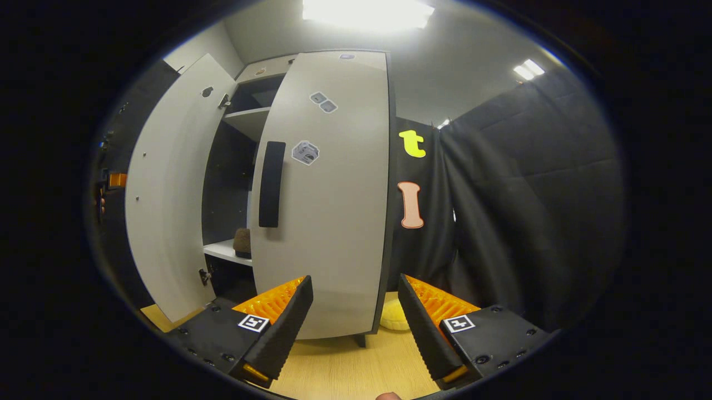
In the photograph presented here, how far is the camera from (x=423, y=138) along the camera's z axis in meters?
1.323

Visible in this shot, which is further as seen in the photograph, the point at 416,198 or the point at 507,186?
the point at 416,198

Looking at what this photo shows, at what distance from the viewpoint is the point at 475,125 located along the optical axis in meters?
0.865

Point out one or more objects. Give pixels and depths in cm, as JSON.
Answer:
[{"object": "white shelf", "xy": [226, 251], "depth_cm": 39.7}, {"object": "shoe cabinet", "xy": [245, 167], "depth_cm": 58.2}]

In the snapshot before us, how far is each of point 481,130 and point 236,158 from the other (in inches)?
50.59

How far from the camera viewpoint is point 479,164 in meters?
0.882

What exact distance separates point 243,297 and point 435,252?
1.152 metres

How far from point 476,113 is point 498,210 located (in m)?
0.729

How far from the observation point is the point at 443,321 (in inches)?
2.55

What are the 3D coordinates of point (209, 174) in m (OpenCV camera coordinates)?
(-0.430, -0.100, 0.385)

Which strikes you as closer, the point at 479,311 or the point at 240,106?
the point at 479,311

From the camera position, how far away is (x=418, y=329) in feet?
0.263

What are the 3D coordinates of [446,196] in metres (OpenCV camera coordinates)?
(0.655, -0.059, 1.189)

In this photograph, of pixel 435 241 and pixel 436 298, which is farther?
pixel 435 241

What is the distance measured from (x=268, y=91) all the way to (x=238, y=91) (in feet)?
0.361

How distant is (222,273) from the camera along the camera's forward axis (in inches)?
16.79

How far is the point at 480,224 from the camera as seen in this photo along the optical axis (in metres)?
0.871

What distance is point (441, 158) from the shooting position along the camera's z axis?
128.8 cm
